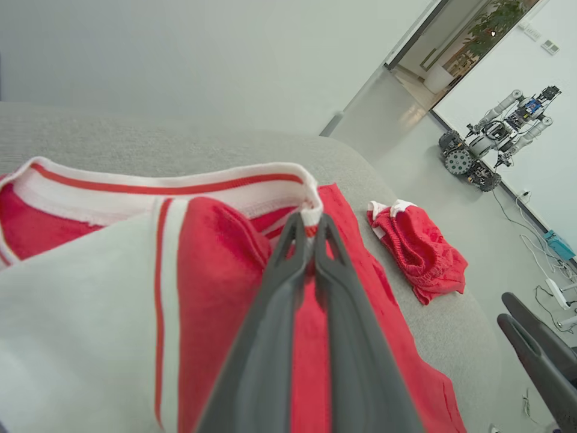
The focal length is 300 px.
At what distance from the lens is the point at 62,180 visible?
0.22 m

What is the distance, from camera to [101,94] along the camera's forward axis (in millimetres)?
572

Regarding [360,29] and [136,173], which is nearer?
[136,173]

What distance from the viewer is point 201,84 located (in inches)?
26.62

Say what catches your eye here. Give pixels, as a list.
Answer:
- white sleeve (54, 337)
- collar (157, 186)

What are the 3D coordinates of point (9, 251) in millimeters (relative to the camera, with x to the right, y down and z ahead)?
(-162, 20, 172)

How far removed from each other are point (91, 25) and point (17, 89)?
0.553 ft

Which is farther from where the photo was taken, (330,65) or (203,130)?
(330,65)

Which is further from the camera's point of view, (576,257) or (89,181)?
(576,257)

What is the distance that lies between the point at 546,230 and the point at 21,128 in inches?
168.15

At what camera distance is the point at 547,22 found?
9.038 ft

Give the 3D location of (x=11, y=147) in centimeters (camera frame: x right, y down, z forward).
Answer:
(-20.2, -5.1, 21.3)

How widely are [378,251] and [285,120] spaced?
27.64 inches

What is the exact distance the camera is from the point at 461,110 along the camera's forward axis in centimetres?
312.5

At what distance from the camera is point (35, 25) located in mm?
429

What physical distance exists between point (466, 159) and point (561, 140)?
1.15 meters

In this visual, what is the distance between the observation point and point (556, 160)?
296.1 cm

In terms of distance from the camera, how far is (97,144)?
257mm
